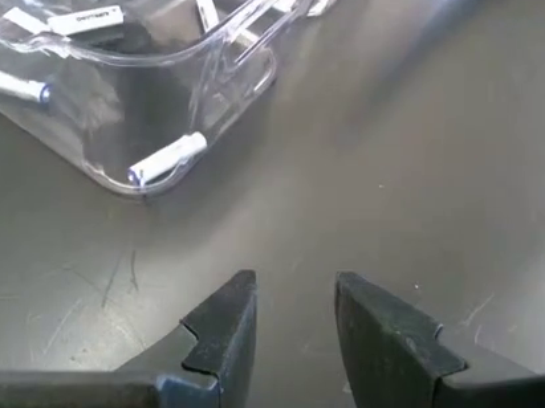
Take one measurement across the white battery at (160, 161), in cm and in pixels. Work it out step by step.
Real size ≈ 4.6 cm
Edge pixels: (130, 180), (203, 137)
Size in the image = sqrt((203 - 130)^2 + (180 - 137)^2) = 85 px
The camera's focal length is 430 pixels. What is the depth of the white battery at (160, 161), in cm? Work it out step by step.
Distance from the camera = focal length * real size / size in the image = 430 * 4.6 / 85 = 23.3 cm
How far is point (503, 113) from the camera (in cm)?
31.5
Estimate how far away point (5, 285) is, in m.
0.194
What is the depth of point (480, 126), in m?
0.304
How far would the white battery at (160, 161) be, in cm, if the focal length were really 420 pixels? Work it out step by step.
Distance from the camera = focal length * real size / size in the image = 420 * 4.6 / 85 = 22.7 cm
